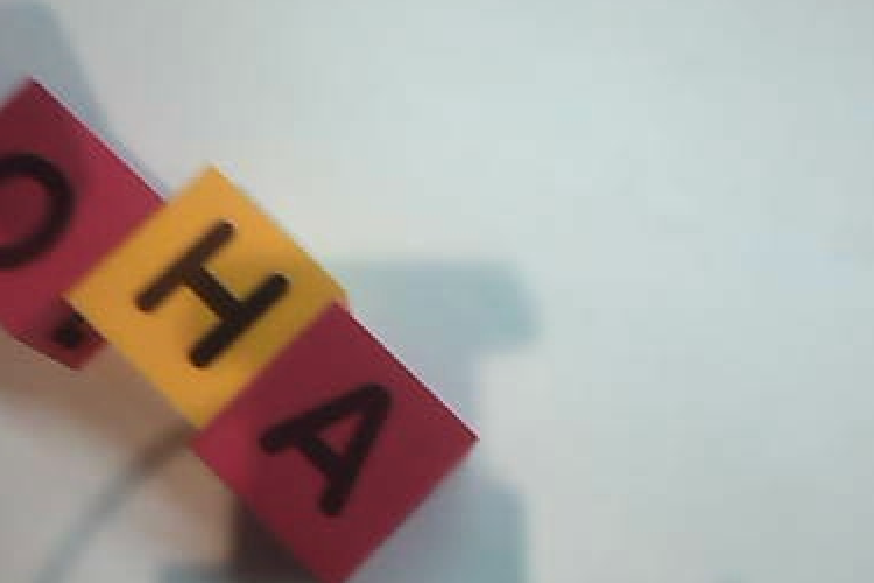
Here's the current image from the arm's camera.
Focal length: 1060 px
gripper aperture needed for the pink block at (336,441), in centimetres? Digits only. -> 5.0
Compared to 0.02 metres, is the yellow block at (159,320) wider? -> yes
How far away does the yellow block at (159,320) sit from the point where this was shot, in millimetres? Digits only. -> 264
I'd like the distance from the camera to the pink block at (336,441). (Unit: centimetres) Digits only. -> 25.7
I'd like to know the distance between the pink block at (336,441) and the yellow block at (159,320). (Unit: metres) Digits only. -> 0.054
